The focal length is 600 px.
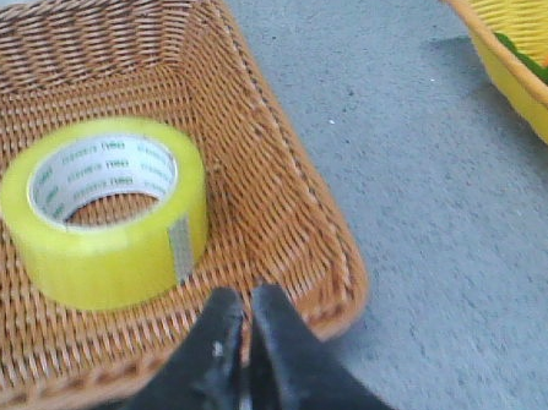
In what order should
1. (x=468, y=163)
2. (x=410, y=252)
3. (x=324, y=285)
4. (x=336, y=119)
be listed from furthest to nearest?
1. (x=336, y=119)
2. (x=468, y=163)
3. (x=410, y=252)
4. (x=324, y=285)

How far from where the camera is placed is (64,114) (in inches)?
17.46

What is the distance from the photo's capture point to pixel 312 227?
12.31 inches

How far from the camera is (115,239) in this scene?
0.291 metres

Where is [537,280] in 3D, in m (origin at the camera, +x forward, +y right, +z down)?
(0.364, 0.153, 0.044)

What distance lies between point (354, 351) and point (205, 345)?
0.255m

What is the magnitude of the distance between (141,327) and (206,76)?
0.202m

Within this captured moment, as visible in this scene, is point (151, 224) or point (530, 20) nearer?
point (151, 224)

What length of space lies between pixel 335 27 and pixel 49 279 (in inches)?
14.53

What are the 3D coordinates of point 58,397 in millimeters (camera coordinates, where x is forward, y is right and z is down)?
(236, -84, 75)

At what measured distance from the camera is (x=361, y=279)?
27.9 cm

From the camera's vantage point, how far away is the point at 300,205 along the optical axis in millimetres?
321

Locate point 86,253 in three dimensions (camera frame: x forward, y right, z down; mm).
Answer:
(289, -91, 24)

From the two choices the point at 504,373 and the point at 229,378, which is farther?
the point at 504,373

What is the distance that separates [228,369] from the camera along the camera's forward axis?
80mm

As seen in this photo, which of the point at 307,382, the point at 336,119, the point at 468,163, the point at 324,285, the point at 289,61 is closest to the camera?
the point at 307,382

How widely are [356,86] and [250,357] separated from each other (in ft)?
1.397

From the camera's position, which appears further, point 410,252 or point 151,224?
point 410,252

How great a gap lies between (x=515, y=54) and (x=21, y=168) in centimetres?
33.4

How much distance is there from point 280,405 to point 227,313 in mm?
28

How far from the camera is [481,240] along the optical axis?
1.261ft

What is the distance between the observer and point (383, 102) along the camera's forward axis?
1.590 ft

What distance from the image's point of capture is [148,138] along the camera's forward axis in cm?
34.8
